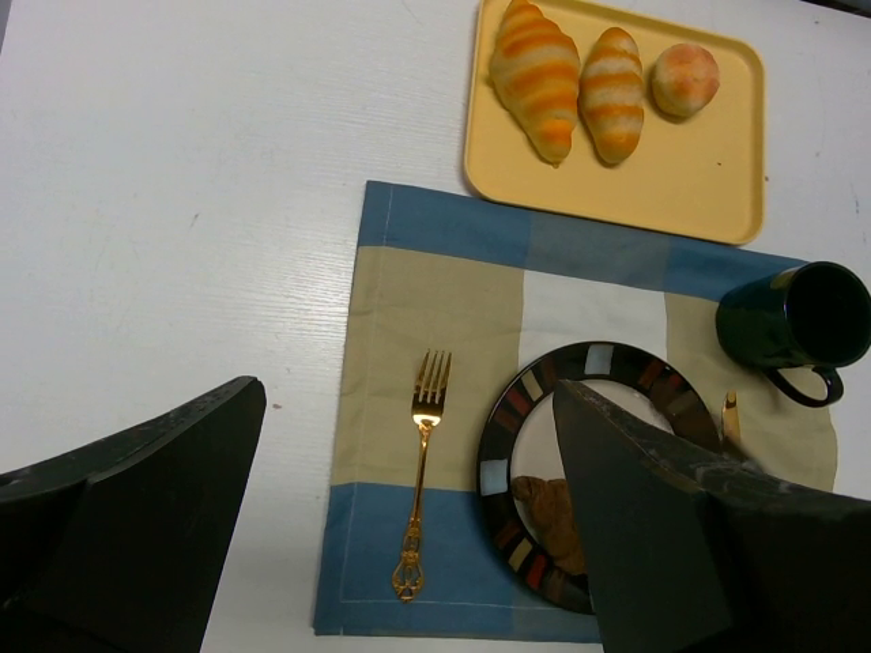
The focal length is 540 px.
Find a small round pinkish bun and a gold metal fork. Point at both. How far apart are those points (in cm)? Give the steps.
Small round pinkish bun: pixel (685, 71), depth: about 49.8 cm
Gold metal fork: pixel (430, 388), depth: about 44.8 cm
Offset in the image plane: about 37.9 cm
Depth offset = 49.8 - 44.8 = 5.0 cm
Straight-line distance = sqrt(offset in the image plane^2 + depth offset^2) = sqrt(37.9^2 + 5.0^2) = 38.2 cm
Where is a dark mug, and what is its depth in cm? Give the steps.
Location: (824, 312)
Opposite edges: (765, 372), (838, 265)
Span in the image = sqrt((838 - 765)^2 + (372 - 265)^2) = 130 px
True span: about 10.9 cm
Distance from the camera = focal length * true span / span in the image = 540 * 10.9 / 130 = 45.3 cm
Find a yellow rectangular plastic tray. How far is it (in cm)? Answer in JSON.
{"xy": [690, 180], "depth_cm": 52.5}
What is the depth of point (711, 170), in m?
0.53
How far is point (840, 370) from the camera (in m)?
0.53
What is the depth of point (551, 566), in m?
0.43
